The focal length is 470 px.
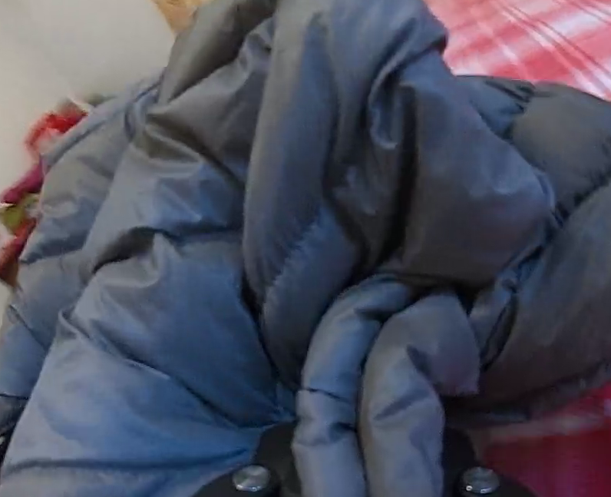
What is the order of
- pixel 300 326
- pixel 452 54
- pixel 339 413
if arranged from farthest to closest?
pixel 452 54, pixel 300 326, pixel 339 413

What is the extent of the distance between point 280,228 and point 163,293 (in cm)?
3.4

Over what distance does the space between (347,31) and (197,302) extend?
7.1cm

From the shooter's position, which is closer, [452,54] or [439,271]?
[439,271]

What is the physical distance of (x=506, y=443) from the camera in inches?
6.01

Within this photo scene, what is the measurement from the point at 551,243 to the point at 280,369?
7.2 cm

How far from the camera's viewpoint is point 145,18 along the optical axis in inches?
89.15

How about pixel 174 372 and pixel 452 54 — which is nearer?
pixel 174 372

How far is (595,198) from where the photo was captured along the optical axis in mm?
99

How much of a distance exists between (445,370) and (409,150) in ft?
0.155

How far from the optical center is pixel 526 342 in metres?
0.100

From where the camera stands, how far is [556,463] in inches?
5.26

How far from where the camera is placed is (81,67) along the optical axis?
8.318 feet

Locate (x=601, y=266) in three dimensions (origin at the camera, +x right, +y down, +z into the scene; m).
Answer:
(0.069, 0.004, 0.095)

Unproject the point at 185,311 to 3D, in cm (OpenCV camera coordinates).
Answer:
(-2.9, 1.5, 11.1)

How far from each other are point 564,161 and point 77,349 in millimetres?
138

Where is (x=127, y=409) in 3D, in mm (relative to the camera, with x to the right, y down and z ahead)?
(-44, 38, 104)

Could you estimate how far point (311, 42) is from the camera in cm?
9.5

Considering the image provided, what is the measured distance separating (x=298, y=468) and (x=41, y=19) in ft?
10.552

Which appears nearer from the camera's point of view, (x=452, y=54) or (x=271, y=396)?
(x=271, y=396)

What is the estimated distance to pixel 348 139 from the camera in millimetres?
98

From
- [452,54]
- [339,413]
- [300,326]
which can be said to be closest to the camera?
[339,413]

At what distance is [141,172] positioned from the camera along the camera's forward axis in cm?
12.9
